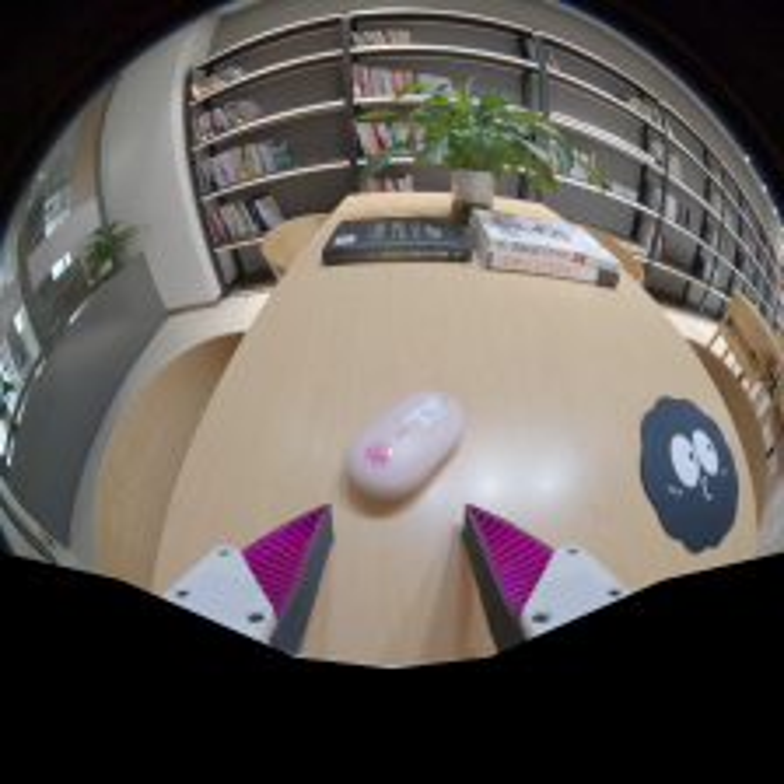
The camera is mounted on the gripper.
- To pick up the mouse, how wide is it across? Roughly is fine. Tell me briefly.
- Around 0.06 m, I'd say.
- How far is the potted plant seen at (481, 141) to the dark book seen at (397, 239)? Roughly is fine. Tell me briefly.
- I get 0.25 m.
- Looking at this photo, is the potted plant or the counter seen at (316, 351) farther from where the picture was taken? Tell me briefly.
- The more distant is the potted plant.
